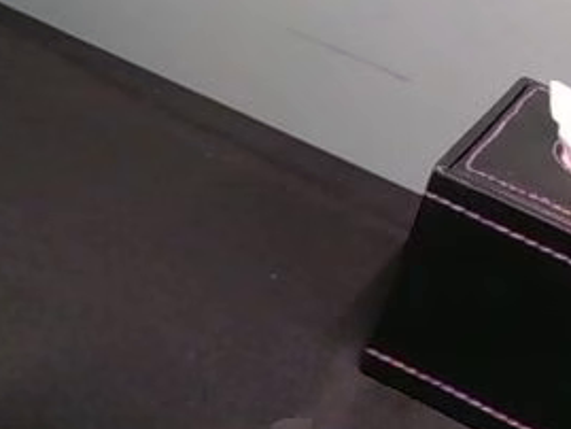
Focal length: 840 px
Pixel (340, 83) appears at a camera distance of 73.8 cm.
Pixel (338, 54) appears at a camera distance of 72.8 cm.
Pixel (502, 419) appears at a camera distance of 30.6 cm.
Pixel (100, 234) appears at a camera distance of 36.7 cm.
